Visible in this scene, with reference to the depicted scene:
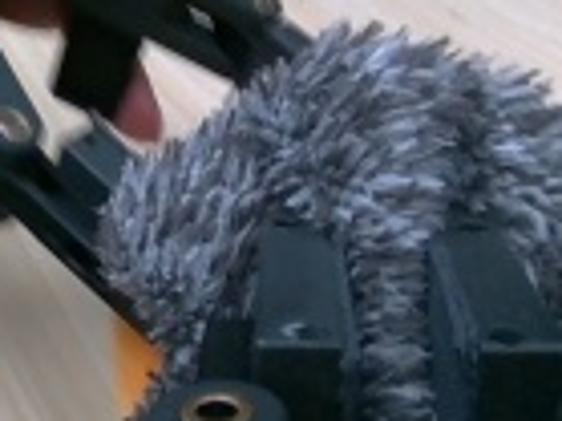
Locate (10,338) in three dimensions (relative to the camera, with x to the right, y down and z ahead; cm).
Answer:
(-8.5, 4.0, 27.7)

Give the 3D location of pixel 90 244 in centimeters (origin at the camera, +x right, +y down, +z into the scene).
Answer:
(-3.1, 0.6, 14.3)

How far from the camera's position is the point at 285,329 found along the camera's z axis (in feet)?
0.24

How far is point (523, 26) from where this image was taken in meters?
0.43

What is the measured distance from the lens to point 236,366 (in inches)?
3.13

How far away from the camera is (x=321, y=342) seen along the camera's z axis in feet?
0.23

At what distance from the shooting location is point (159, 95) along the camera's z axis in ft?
1.26

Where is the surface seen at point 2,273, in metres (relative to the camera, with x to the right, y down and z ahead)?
(-0.095, 0.021, 0.298)

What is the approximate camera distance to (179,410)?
6.8 centimetres

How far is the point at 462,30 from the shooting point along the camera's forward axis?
0.42m

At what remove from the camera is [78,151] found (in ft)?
0.46

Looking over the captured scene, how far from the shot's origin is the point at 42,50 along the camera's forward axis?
402 mm
